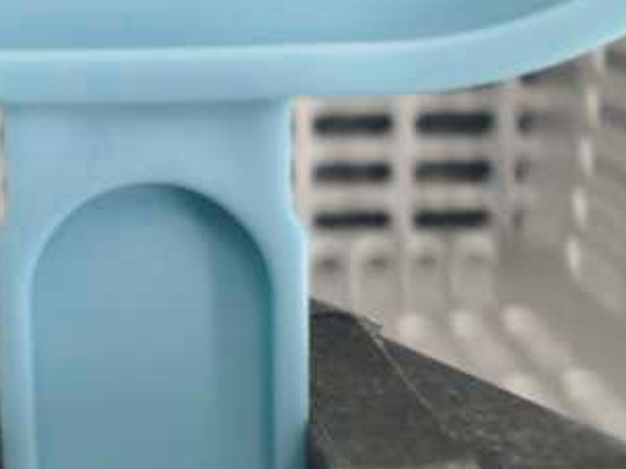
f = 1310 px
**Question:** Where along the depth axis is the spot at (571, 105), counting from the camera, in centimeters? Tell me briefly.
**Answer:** The estimated depth of the spot at (571, 105) from the camera is 37.9 cm.

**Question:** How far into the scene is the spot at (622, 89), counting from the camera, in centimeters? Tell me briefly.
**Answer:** Along the camera's viewing axis, the spot at (622, 89) is 35.8 cm out.

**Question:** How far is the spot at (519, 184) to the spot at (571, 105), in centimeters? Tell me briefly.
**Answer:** The real-world distance between the spot at (519, 184) and the spot at (571, 105) is approximately 2.9 cm.

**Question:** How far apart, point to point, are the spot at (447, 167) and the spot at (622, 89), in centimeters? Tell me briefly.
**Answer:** The spot at (447, 167) and the spot at (622, 89) are 5.7 cm apart.

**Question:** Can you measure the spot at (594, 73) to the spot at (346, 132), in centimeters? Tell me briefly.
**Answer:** As the crow flies, the spot at (594, 73) to the spot at (346, 132) is 7.0 cm.

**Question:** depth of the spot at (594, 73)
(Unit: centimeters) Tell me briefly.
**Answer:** Measured from the camera, the spot at (594, 73) is 37.2 cm away.

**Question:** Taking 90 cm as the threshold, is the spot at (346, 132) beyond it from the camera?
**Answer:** nope

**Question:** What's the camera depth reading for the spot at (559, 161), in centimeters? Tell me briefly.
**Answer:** Seen from the camera, the spot at (559, 161) lies at a depth of 38.4 cm.

